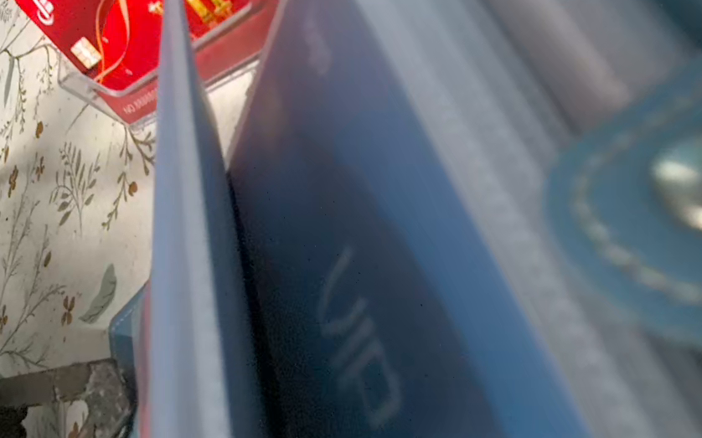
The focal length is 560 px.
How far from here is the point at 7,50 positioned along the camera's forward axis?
350 millimetres

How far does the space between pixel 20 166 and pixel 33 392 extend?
6.80 inches

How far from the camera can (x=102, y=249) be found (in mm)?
192

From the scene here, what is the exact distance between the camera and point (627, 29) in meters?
0.079

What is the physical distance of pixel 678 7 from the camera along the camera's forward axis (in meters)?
0.085

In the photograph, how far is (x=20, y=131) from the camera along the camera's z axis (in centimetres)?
29.3

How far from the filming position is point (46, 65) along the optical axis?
28.1cm

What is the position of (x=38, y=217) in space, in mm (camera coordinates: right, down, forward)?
(-151, -2, 245)

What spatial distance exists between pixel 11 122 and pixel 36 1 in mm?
188

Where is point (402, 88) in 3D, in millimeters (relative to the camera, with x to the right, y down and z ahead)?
(5, -14, 72)

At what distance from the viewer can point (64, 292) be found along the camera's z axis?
8.14 inches

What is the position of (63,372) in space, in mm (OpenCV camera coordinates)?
(-84, 43, 150)

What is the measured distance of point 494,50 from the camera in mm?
76

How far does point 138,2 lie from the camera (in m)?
0.149
